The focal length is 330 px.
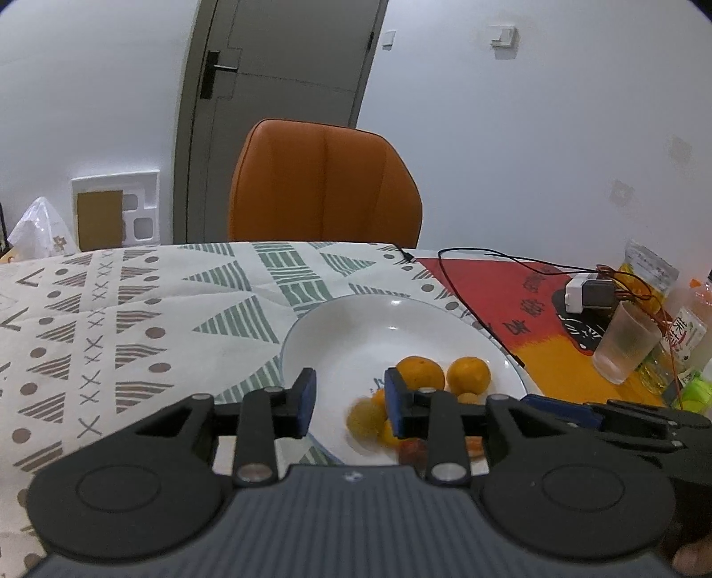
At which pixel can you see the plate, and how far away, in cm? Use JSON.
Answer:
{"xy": [356, 325], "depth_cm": 30.5}

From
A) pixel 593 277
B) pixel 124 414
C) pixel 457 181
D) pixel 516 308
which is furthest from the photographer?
pixel 457 181

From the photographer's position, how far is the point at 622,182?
0.554 m

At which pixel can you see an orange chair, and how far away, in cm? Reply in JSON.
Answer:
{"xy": [325, 182], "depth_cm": 72.9}

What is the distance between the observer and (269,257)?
417mm

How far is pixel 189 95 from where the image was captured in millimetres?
1138

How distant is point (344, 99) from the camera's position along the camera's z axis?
1.467m

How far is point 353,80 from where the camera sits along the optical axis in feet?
4.670

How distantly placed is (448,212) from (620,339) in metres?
0.849

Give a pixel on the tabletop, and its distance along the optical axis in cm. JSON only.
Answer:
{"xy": [134, 311], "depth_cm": 27.0}

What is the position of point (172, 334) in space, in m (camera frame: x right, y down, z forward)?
(-0.159, 0.033, 0.262)

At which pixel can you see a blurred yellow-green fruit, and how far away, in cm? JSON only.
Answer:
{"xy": [367, 418], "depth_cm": 22.2}

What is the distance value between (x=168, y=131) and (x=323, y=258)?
1289 mm

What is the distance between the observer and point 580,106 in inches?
23.64

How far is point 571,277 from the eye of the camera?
2.229 ft

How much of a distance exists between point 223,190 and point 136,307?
1375 mm

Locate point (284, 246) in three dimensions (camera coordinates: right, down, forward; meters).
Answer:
(-0.096, -0.070, 0.453)

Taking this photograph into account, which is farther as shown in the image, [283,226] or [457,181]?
[457,181]

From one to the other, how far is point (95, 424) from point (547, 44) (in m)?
1.197

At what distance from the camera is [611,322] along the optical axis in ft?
1.214

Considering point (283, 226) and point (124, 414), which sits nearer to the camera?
point (124, 414)
